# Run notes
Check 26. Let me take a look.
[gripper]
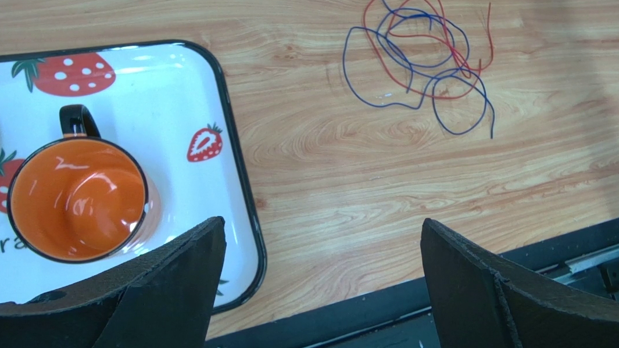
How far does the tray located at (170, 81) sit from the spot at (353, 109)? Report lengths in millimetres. 195 millimetres.
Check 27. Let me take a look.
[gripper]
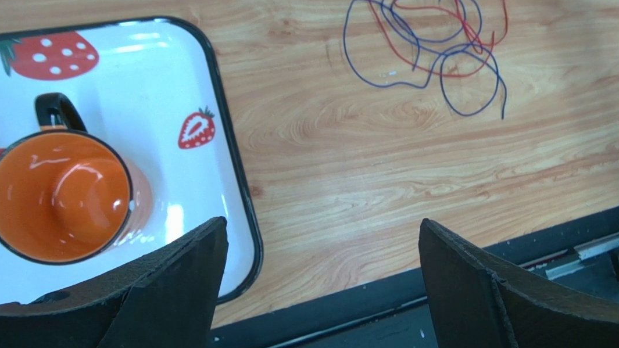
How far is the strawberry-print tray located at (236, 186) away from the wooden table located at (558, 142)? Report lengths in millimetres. 393 millimetres.
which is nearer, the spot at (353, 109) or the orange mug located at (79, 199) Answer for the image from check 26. The orange mug located at (79, 199).
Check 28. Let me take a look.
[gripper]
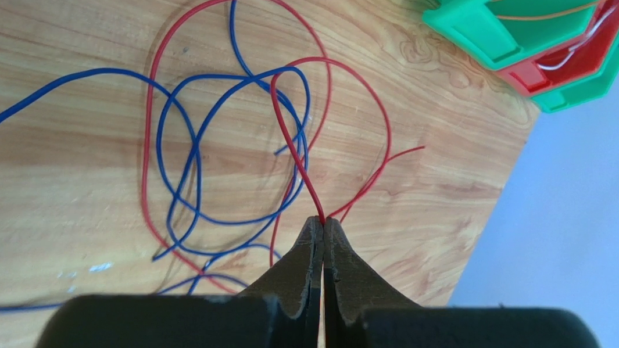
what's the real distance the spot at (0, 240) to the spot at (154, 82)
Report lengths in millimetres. 78 millimetres.
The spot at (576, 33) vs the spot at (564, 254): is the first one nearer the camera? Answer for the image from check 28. Yes.
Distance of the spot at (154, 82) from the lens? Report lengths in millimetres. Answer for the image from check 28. 150 millimetres.
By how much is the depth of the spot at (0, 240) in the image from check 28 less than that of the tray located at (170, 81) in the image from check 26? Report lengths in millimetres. 246 millimetres.
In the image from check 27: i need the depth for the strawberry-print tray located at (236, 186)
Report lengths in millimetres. 357 millimetres.
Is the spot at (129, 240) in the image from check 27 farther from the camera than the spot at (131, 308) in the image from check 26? Yes.
